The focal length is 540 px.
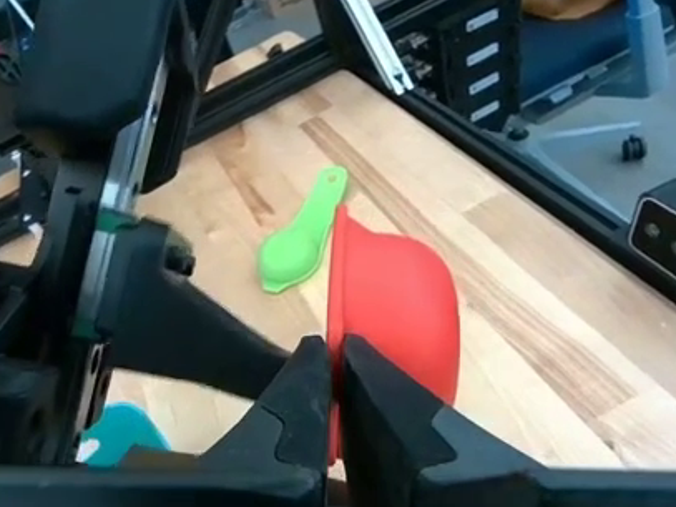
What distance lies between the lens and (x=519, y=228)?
416mm

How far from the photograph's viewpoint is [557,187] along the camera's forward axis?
434 millimetres

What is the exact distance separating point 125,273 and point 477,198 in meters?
0.376

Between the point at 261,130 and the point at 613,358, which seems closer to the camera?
the point at 613,358

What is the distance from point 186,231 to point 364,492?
0.462 metres

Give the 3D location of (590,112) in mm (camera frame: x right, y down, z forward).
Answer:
(739, -417, 1679)

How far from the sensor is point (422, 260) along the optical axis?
13.8 centimetres

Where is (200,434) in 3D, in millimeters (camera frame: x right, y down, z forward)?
(-94, 123, 355)

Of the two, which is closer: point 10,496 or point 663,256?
point 10,496

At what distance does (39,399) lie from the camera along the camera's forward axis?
9.8cm

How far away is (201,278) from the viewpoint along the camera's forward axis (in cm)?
46.2

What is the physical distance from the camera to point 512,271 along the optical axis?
1.279 feet

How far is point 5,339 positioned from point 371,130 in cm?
48.2

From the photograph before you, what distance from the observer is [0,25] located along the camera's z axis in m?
0.788

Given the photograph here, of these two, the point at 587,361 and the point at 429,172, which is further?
the point at 429,172

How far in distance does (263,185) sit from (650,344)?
1.148ft

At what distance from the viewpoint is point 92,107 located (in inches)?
3.96

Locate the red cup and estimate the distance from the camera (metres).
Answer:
(394, 313), 0.125 metres
